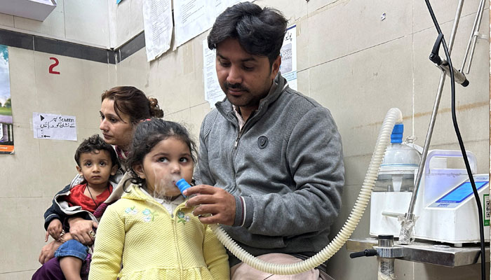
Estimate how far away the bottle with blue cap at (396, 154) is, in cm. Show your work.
Edge pixels: (401, 122), (382, 192)
Actual size ≈ 20.0 cm
Size in the image = √((401 - 382)² + (192 - 122)²) = 73 px
Focal length ≈ 420 px
Distance from the camera = focal length × actual size / size in the image = 420 × 20.0 / 73 = 115.1 cm
